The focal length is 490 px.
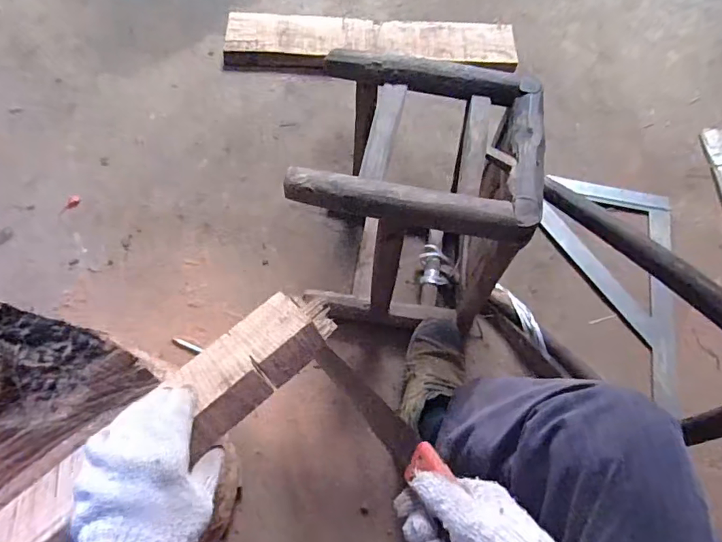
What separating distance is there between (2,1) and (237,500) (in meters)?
1.275

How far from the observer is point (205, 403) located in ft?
1.471

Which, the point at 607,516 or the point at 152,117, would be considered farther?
the point at 152,117

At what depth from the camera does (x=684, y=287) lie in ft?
1.882

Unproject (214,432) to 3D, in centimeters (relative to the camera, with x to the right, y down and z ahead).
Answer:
(-13.7, 15.1, 45.3)

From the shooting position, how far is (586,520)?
0.347 m

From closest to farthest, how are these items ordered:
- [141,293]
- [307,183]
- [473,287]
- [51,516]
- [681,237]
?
1. [51,516]
2. [307,183]
3. [473,287]
4. [141,293]
5. [681,237]

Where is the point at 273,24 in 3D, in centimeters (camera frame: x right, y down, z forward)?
(-20.0, -56.5, 111.2)

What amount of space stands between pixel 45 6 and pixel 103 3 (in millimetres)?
132

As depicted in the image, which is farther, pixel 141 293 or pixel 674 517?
pixel 141 293

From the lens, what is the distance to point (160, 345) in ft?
2.792

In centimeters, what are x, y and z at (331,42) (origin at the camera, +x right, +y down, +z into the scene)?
(-6.7, -52.2, 110.8)

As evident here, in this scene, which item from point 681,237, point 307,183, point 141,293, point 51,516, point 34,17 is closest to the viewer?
point 51,516

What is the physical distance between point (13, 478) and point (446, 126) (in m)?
0.973

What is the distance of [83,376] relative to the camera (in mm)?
526

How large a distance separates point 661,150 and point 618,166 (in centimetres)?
9.7

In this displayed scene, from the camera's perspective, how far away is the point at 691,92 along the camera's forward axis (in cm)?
115.8

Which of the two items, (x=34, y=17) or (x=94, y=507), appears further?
(x=34, y=17)

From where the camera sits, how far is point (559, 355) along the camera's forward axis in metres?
0.838

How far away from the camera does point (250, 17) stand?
1130 mm

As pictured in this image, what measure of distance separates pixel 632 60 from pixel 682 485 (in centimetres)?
120.3

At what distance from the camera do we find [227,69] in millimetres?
1120

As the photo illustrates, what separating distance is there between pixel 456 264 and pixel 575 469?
56.4 centimetres
